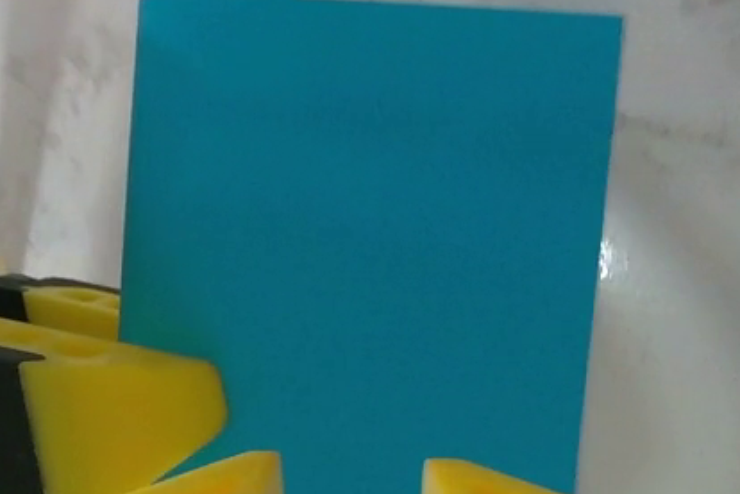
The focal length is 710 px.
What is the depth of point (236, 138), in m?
0.143
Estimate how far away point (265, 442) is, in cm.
14.9
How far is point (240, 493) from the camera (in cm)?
7.8
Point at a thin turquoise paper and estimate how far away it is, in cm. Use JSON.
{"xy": [369, 181], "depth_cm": 14.0}
